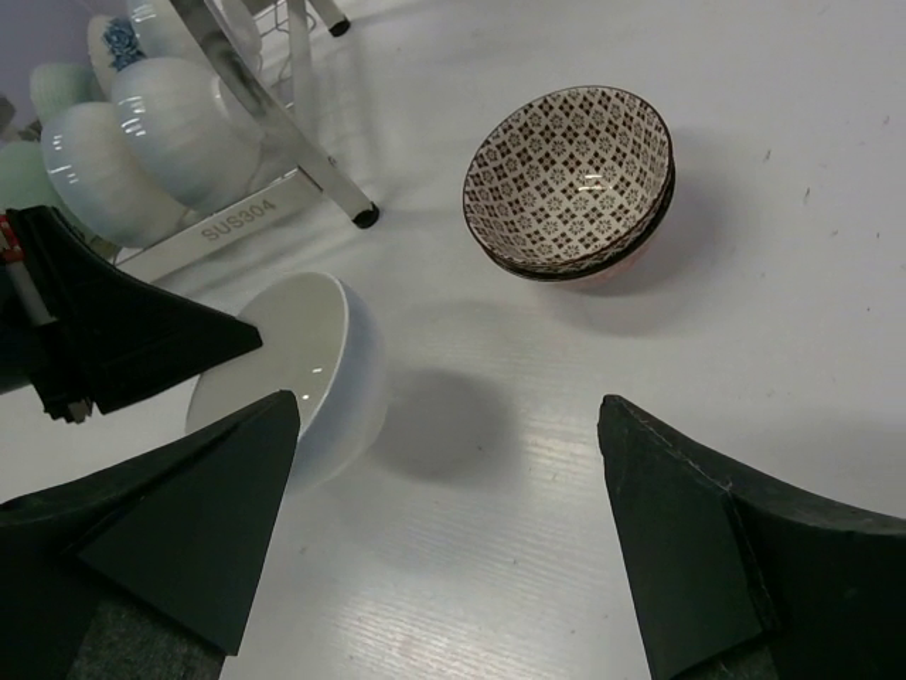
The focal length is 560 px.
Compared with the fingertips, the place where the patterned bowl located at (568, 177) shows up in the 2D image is higher.
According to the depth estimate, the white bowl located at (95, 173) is 16 inches from the camera.
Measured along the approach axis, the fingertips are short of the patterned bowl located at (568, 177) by 9 inches.
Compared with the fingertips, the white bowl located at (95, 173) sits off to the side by 11 inches to the left.
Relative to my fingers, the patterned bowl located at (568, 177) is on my right.
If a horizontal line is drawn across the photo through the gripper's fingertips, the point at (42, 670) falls below it.
